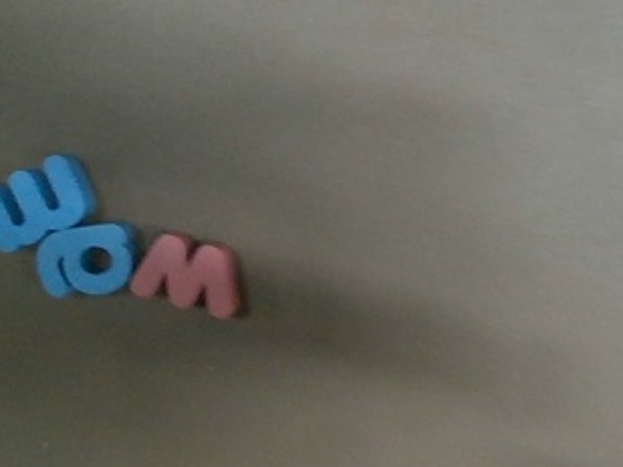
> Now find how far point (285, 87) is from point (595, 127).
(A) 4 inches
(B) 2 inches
A
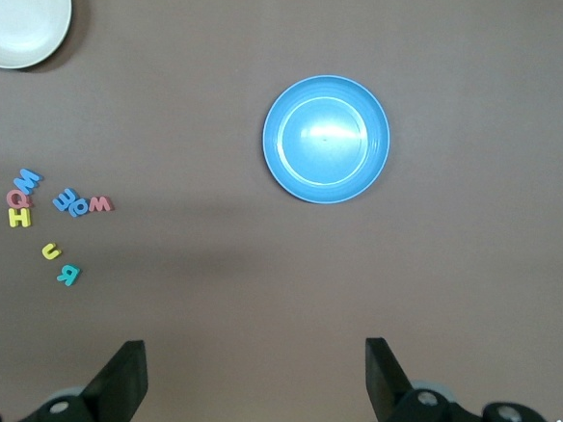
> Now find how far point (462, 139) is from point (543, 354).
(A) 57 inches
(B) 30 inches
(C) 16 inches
C
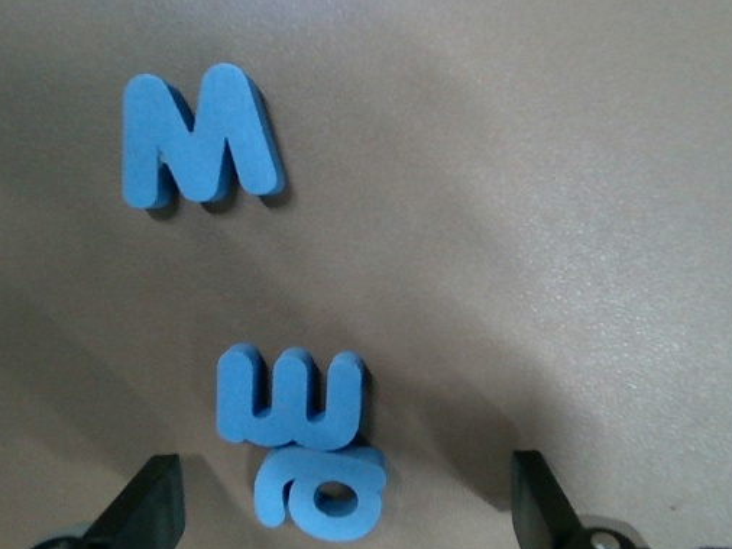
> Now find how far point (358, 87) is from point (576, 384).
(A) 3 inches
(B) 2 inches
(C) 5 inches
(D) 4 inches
D
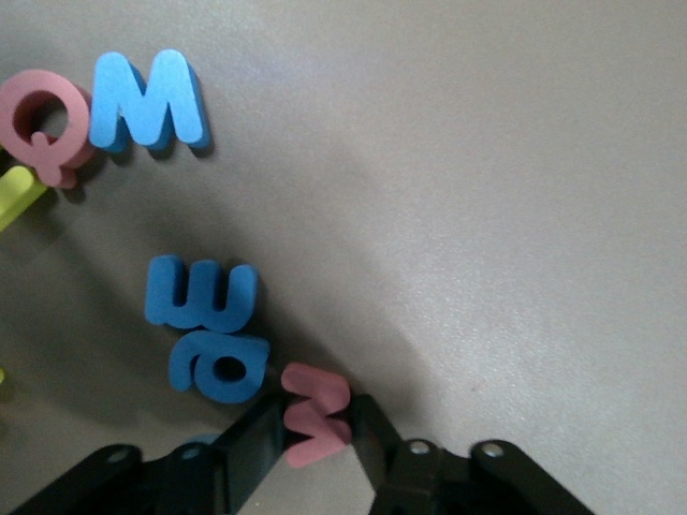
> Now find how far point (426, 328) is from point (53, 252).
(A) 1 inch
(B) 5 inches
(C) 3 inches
B
